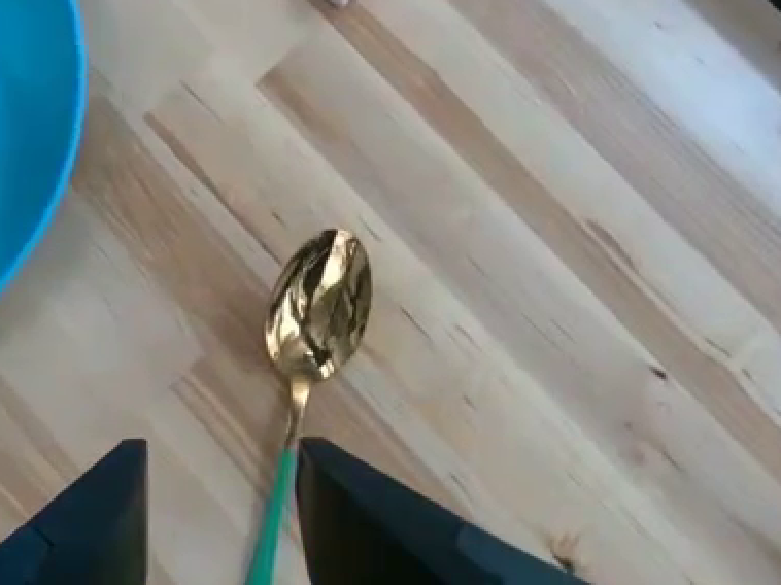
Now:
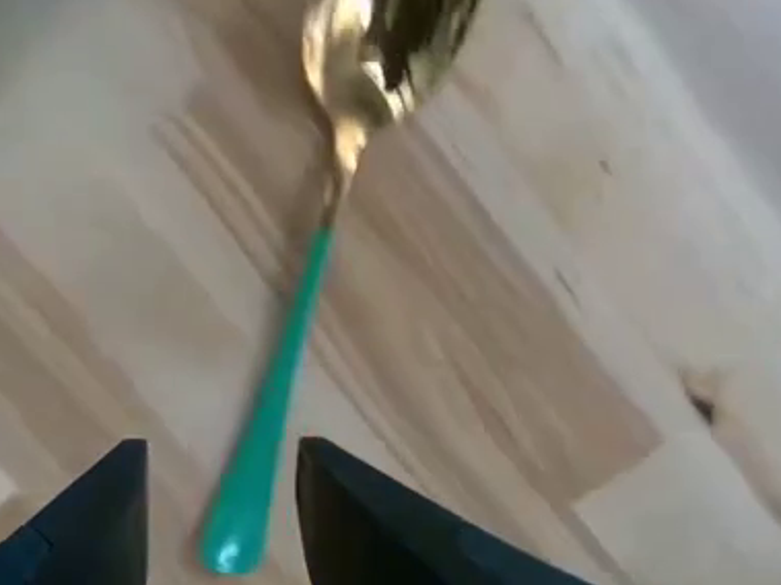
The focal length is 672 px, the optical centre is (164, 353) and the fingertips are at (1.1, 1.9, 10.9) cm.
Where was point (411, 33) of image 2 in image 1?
[333, 323]
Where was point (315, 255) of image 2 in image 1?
[283, 466]
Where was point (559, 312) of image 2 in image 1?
[454, 498]
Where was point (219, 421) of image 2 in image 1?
out of view
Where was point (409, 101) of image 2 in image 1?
[336, 363]
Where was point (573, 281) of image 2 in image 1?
[461, 477]
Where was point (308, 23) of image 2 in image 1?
[268, 320]
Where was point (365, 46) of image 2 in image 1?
[305, 332]
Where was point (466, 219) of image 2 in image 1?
[383, 439]
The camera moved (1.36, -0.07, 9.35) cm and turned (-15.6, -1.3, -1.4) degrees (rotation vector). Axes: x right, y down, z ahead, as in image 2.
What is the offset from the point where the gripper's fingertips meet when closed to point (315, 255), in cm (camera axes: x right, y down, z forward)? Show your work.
In image 1: (283, 466)
Lens distortion: small
Corrected for the turn = (283, 466) rotated by (15.6, 1.3, 1.4) degrees = (297, 285)
Shift in y = 285 − 255 = 30 px
Pixels from centre = 285 − 353 = -68 px
Depth = (focal length × move down − pixels from centre × move ahead) ÷ shift = (672 × (-0.07) − (-68) × 9.35) ÷ 30 = (-47.04 − (-635.8)) ÷ 30 = 588.76 ÷ 30 = 19.6 cm
Right of the camera = (x − centre x) × depth ÷ focal length = (315 − 164) × 19.6 ÷ 672 = 4.4 cm
Down from the camera = (y − centre y) × depth ÷ focal length = (255 − 353) × 19.6 ÷ 672 = -2.9 cm
From the fingertips = (right, down, depth) − fingertips = (4.4, -2.9, 19.6) − (1.1, 1.9, 10.9) = (3.3, -4.8, 8.7) cm
Would closing now pinch that exact spot? no
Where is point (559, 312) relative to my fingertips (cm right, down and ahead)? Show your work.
In image 1: (454, 498)
Lens distortion: small
Corrected for the turn = (454, 498) rotated by (15.6, 1.3, 1.4) degrees = (464, 320)
Shift in x = 464 − 559 = -95 px
Pixels from centre = 464 − 164 = 300 px
Depth = (focal length × move right − pixels from centre × move ahead) ÷ shift = (672 × 1.36 − 300 × 9.35) ÷ (-95) = (913.92 − 2805) ÷ (-95) = -1891.08 ÷ (-95) = 19.9 cm
Right of the camera = (x − centre x) × depth ÷ focal length = (559 − 164) × 19.9 ÷ 672 = 11.7 cm
Down from the camera = (y − centre y) × depth ÷ focal length = (312 − 353) × 19.9 ÷ 672 = -1.2 cm
From the fingertips = (right, down, depth) − fingertips = (11.7, -1.2, 19.9) − (1.1, 1.9, 10.9) = (10.6, -3.1, 9.0) cm
Would closing now pinch that exact spot? no
